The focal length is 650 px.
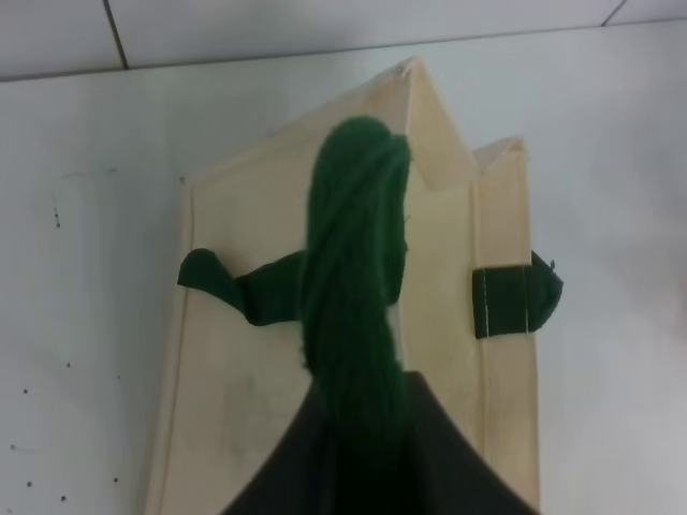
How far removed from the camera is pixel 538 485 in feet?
1.488

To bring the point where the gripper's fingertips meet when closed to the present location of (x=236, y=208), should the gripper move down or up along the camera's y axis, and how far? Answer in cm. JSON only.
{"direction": "up", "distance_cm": 6.4}

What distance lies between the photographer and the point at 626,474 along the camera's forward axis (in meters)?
0.476

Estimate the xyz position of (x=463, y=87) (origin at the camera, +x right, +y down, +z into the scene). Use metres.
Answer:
(0.090, -0.138, 0.516)

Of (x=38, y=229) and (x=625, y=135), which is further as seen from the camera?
(x=625, y=135)

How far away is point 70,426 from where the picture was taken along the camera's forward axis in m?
0.424

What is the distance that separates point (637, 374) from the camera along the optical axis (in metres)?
0.492

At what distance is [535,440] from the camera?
1.501 ft

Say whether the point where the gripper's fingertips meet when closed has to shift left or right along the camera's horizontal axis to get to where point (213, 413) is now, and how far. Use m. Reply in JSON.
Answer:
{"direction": "left", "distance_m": 0.088}

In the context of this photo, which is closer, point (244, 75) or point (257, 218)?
point (257, 218)

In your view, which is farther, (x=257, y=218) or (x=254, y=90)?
(x=254, y=90)

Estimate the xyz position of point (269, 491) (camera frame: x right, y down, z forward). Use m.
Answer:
(-0.010, 0.029, 0.083)

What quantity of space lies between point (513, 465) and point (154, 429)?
0.798ft

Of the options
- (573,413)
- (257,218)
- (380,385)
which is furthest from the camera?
(573,413)

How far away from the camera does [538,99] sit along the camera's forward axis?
52.4cm

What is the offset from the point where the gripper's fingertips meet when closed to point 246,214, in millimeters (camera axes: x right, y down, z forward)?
(-69, -60, 290)

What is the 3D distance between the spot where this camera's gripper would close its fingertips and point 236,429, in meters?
0.292

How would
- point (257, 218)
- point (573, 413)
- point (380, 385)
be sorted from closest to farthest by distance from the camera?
point (380, 385) → point (257, 218) → point (573, 413)

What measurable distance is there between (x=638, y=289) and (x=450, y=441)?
0.461 metres

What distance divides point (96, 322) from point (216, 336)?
0.089 m

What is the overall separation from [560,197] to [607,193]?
0.039m

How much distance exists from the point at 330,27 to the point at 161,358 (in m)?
0.264

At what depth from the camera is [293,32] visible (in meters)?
0.473

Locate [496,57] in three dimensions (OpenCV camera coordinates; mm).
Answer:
(118, -164, 526)

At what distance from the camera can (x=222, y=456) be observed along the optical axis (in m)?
0.399

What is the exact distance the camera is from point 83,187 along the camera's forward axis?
17.87 inches
